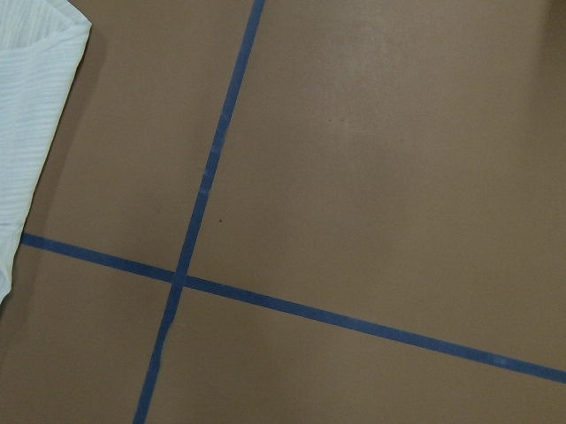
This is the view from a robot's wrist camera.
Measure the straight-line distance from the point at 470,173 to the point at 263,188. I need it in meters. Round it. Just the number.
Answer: 0.18
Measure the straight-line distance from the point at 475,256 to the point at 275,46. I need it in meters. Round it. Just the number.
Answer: 0.26
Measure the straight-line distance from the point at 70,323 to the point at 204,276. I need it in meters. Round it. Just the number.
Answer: 0.12
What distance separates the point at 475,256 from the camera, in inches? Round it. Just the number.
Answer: 14
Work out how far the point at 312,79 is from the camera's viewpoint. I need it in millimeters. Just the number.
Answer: 366
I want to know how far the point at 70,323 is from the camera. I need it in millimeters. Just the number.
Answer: 346
